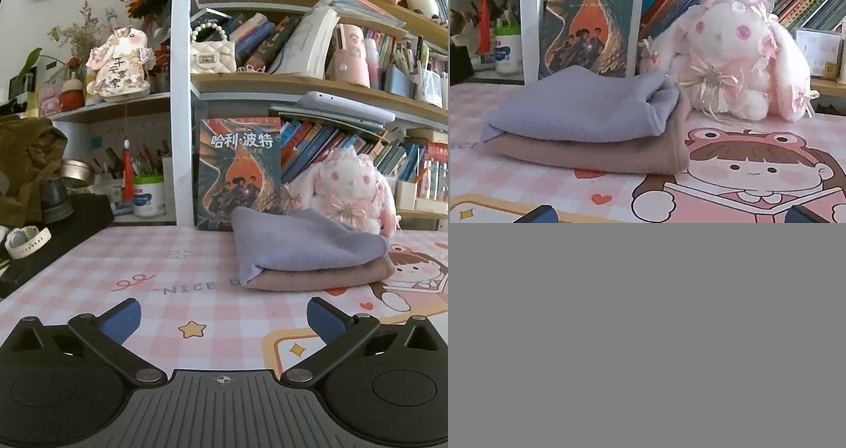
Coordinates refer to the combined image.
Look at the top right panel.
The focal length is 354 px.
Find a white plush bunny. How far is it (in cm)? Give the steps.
Pixel: (738, 65)
Endpoints: (688, 9), (771, 112)
Size in the image = √((771 - 688)² + (112 - 9)²) = 132 px
True size ≈ 18.1 cm
Distance = focal length · true size / size in the image = 354 · 18.1 / 132 = 48.5 cm
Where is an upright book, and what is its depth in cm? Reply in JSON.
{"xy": [589, 17], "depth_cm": 51.9}
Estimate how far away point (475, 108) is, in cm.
48.0
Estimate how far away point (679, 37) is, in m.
0.491
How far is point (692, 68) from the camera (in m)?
0.474
